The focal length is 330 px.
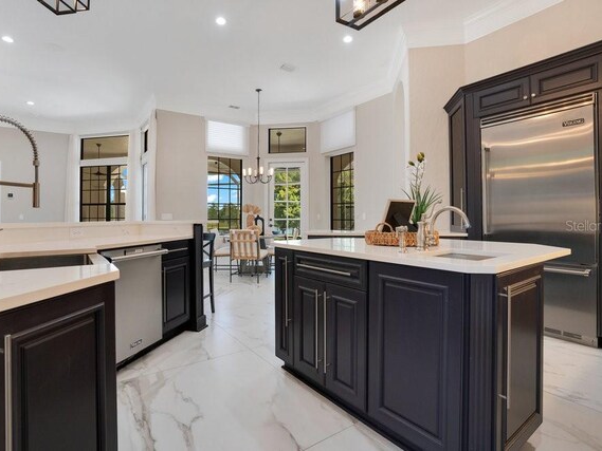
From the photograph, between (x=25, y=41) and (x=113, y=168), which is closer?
(x=25, y=41)

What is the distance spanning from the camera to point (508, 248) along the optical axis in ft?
6.05

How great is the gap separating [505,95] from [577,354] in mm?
2321

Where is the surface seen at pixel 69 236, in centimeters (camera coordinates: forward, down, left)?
(259, 9, 188)

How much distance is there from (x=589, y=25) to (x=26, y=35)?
6223mm

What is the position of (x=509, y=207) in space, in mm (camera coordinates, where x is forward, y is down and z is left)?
(3142, -170, -1952)

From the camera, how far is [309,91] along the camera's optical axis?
6.02m

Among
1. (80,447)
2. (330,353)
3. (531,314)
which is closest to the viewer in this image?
(80,447)

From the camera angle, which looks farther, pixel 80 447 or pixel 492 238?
pixel 492 238

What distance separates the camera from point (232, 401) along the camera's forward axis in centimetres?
194

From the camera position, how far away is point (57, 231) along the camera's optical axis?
8.26 ft

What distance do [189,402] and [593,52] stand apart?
3942mm

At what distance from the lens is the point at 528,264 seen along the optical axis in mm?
1418

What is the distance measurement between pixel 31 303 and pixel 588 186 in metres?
3.66

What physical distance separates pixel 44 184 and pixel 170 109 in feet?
12.5

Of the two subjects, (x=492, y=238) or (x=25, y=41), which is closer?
(x=492, y=238)

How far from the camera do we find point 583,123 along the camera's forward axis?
278 centimetres

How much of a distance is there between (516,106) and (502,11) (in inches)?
51.5

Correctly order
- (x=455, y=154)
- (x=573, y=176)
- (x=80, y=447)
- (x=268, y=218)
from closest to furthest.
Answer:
(x=80, y=447) < (x=573, y=176) < (x=455, y=154) < (x=268, y=218)

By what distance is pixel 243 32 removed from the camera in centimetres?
411

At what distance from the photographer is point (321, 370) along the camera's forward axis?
76.1 inches

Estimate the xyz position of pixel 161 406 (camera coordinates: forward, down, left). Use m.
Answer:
(1.88, 1.05, 0.81)

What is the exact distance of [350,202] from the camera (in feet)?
21.3
